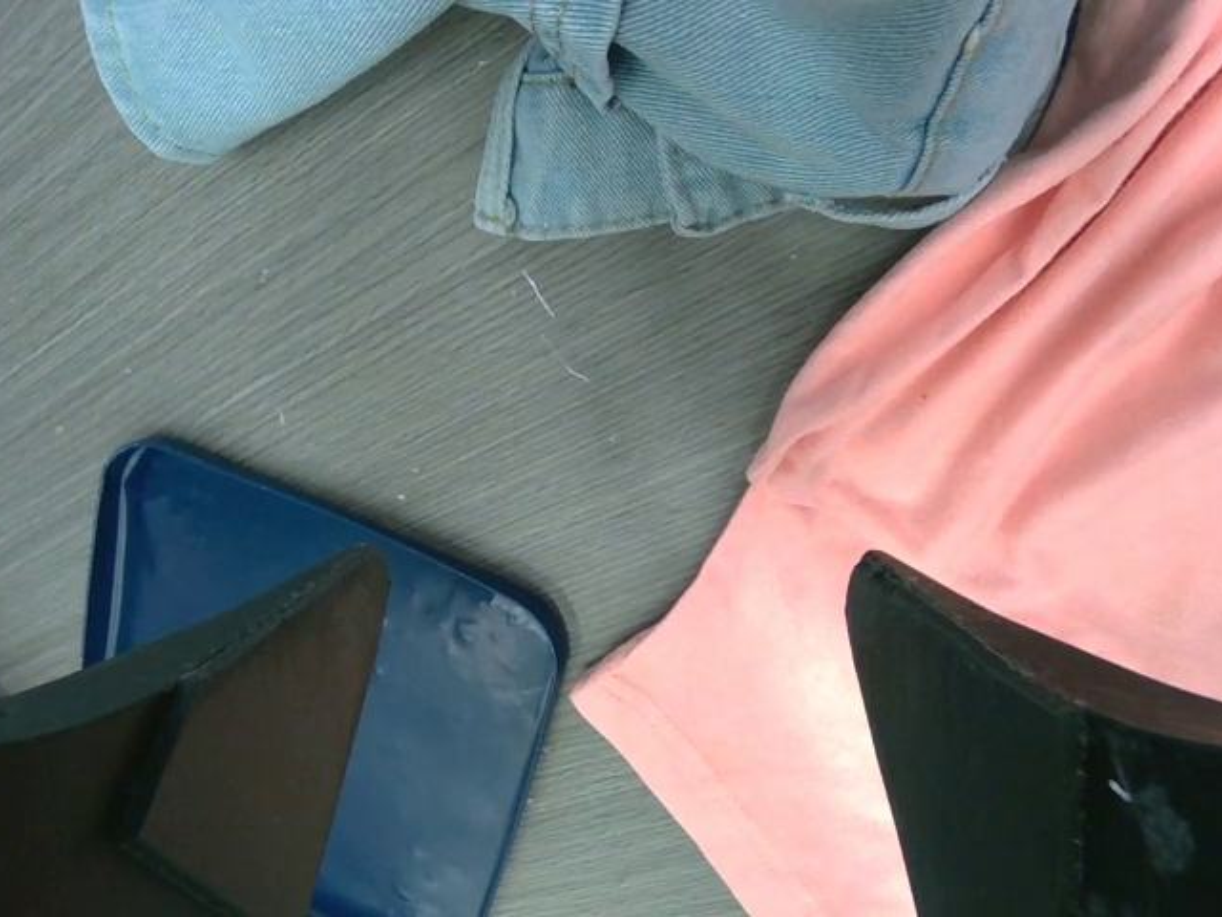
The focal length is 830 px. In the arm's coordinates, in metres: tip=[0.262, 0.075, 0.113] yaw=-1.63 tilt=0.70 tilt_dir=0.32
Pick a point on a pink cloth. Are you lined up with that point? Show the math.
Pink cloth: at (1110, 415)
Where the gripper would land if lowered straight down: (718, 453)
Gap right in the picture ≈ 0.101 m
Gap up in the picture ≈ 0.017 m
Picture right, in the arm's axes = (cos(yaw), sin(yaw)) = (cos(-1.63), sin(-1.63)) = (-0.059, -0.998)
Picture up, in the arm's axes = (-sin(yaw), cos(yaw)) = (0.998, -0.059)
Move = gap right × picture right + gap up × picture up = 0.101 × (-0.059, -0.998) + 0.017 × (0.998, -0.059) = (0.011, -0.102) m
Target = tip + move = (0.262, 0.075) + (0.011, -0.102) = (0.273, -0.027) m
Length of the move = √(0.011² + (-0.102)²) = 0.103 m
Lined up (within 0.02 m)? 0.103 ≥ 0.02, so no
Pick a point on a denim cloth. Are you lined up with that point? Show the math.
Denim cloth: at (812, 71)
Where the gripper would land if lowered straight down: (718, 453)
Gap right in the picture ≈ 0.029 m
Gap up in the picture ≈ 0.089 m
Picture right, in the arm's axes = (cos(yaw), sin(yaw)) = (cos(-1.63), sin(-1.63)) = (-0.059, -0.998)
Picture up, in the arm's axes = (-sin(yaw), cos(yaw)) = (0.998, -0.059)
Move = gap right × picture right + gap up × picture up = 0.029 × (-0.059, -0.998) + 0.089 × (0.998, -0.059) = (0.087, -0.034) m
Target = tip + move = (0.262, 0.075) + (0.087, -0.034) = (0.349, 0.041) m
Length of the move = √(0.087² + (-0.034)²) = 0.093 m
Lined up (within 0.02 m)? 0.093 ≥ 0.02, so no
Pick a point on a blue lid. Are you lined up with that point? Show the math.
Blue lid: at (205, 533)
Where the gripper would land if lowered straight down: (718, 453)
Gap right in the picture ≈ -0.191 m
Gap up in the picture ≈ -0.041 m
Picture right, in the arm's axes = (cos(yaw), sin(yaw)) = (cos(-1.63), sin(-1.63)) = (-0.059, -0.998)
Picture up, in the arm's axes = (-sin(yaw), cos(yaw)) = (0.998, -0.059)
Move = gap right × picture right + gap up × picture up = -0.191 × (-0.059, -0.998) + (-0.041) × (0.998, -0.059) = (-0.030, 0.193) m
Target = tip + move = (0.262, 0.075) + (-0.030, 0.193) = (0.232, 0.268) m
Length of the move = √((-0.030)² + 0.193²) = 0.195 m
Lined up (within 0.02 m)? 0.195 ≥ 0.02, so no
